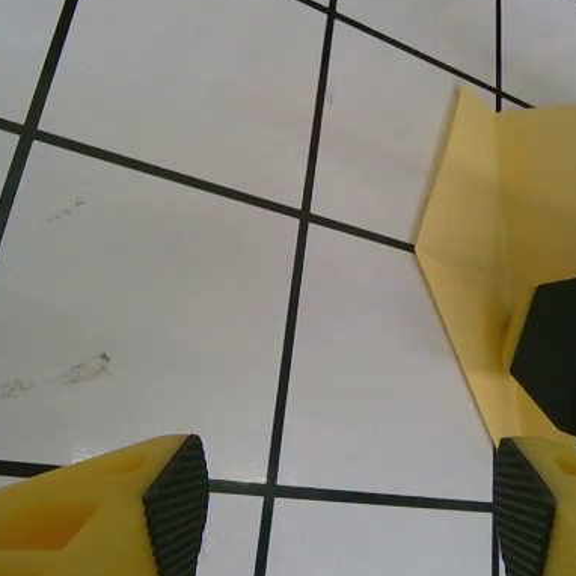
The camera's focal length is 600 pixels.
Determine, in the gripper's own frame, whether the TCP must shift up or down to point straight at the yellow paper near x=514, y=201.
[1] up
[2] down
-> 2
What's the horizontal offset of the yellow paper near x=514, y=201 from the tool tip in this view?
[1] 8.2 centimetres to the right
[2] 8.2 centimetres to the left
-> 1
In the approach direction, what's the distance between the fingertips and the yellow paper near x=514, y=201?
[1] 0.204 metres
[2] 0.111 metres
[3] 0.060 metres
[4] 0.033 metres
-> 1
